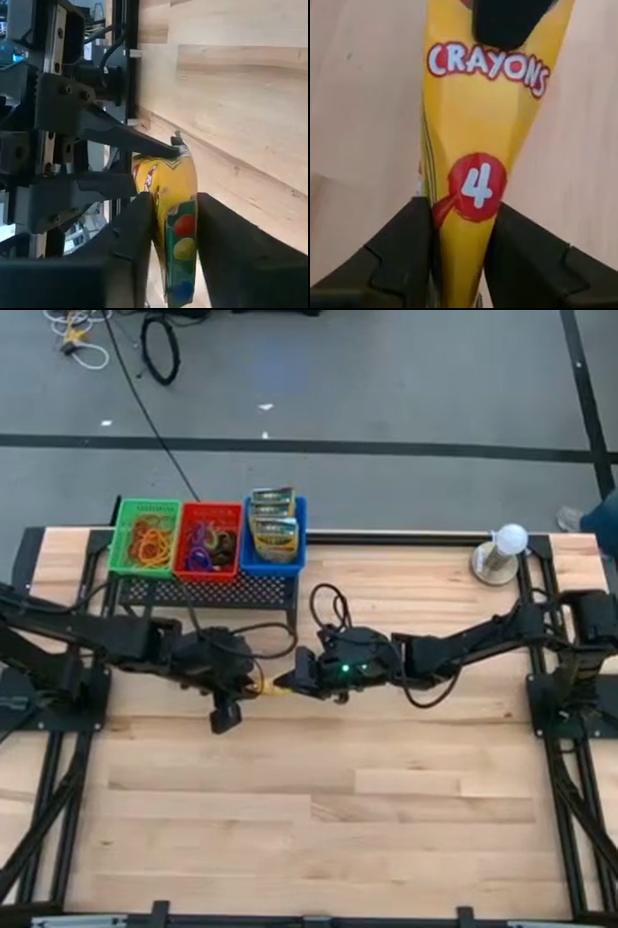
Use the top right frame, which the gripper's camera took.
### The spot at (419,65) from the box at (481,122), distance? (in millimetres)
148 millimetres or so.

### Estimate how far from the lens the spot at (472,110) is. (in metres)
The camera is 0.09 metres from the spot at (472,110).

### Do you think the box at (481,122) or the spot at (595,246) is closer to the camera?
The box at (481,122) is the nearer one.

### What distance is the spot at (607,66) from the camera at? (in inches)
Approximately 10 inches.

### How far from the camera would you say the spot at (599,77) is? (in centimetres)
The camera is 26 centimetres from the spot at (599,77).

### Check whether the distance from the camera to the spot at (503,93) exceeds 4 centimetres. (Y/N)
Y

